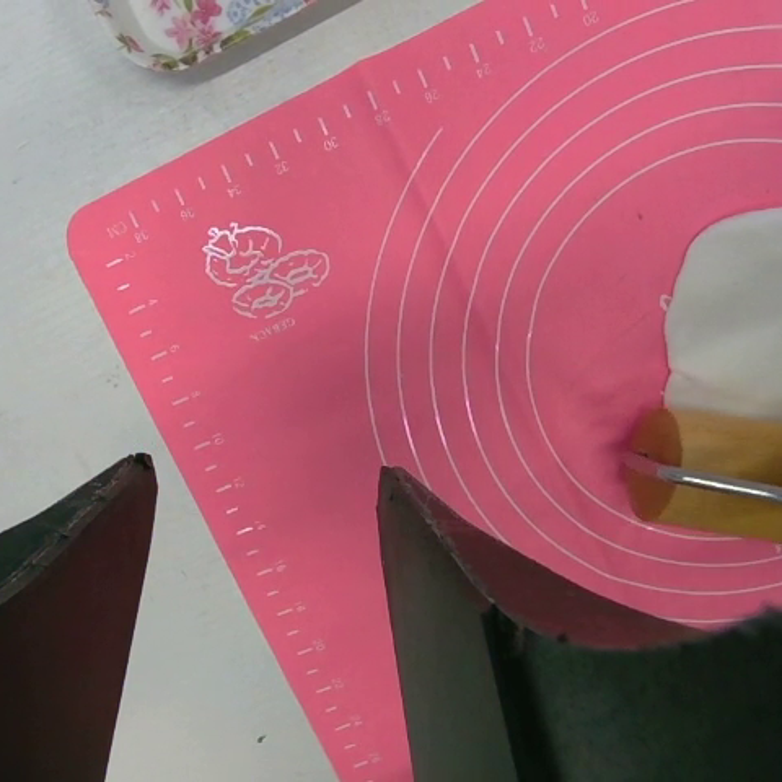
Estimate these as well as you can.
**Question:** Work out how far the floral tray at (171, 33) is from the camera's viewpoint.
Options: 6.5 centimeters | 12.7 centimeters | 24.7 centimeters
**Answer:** 24.7 centimeters

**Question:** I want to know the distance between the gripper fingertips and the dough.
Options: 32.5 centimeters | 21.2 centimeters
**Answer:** 21.2 centimeters

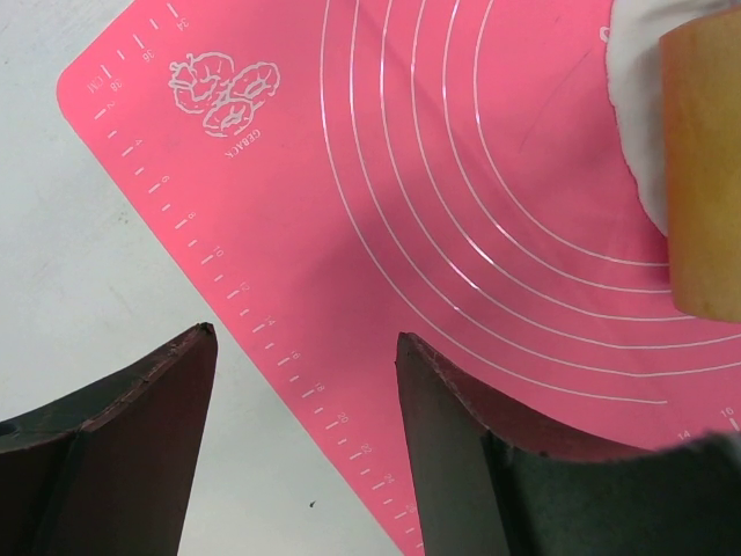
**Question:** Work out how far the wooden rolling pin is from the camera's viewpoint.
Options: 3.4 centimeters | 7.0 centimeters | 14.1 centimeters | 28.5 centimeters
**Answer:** 14.1 centimeters

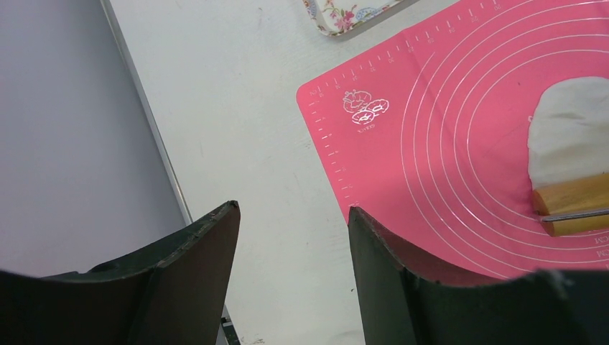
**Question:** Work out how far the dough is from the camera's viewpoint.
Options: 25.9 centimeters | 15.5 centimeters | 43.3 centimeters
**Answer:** 25.9 centimeters

